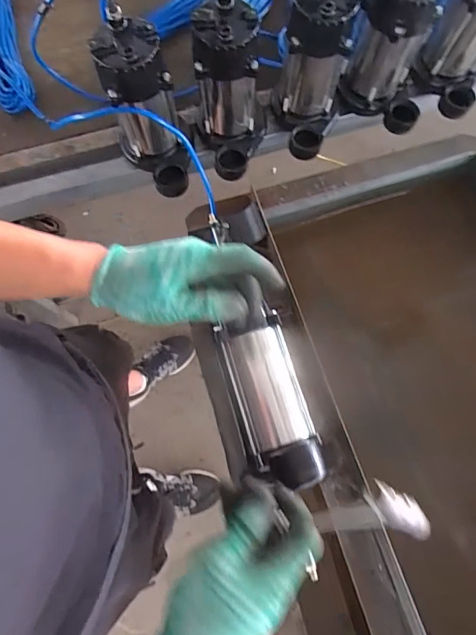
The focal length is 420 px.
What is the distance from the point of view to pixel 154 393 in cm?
143.7

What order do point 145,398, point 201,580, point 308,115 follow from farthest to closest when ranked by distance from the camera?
point 145,398 > point 308,115 > point 201,580

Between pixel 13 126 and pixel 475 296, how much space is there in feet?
3.022

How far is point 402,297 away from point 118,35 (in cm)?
66.6

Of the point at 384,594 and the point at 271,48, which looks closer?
the point at 384,594

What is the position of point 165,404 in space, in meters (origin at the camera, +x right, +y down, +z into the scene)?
(-0.236, 0.257, 1.429)

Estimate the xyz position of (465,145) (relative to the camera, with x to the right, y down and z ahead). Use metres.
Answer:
(0.408, -0.314, 0.700)

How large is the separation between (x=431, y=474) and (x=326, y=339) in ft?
0.922

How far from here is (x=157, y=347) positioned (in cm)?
141.6

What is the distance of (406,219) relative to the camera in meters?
0.779

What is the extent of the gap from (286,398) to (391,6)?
0.547 meters

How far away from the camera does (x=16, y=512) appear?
359 millimetres

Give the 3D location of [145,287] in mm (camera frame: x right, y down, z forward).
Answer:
(-79, -31, 358)

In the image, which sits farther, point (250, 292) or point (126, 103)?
point (126, 103)

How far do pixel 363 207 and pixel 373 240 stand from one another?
0.226ft

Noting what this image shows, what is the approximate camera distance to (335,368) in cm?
83.5

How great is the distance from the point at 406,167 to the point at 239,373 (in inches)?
18.71

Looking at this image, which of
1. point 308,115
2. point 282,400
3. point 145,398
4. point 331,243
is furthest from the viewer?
point 145,398

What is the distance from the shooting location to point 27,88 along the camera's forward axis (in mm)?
684

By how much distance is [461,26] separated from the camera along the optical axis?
1.913ft

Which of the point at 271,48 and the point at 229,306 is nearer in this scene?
the point at 229,306

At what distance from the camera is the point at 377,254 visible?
81.2cm

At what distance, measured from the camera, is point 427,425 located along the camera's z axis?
806mm
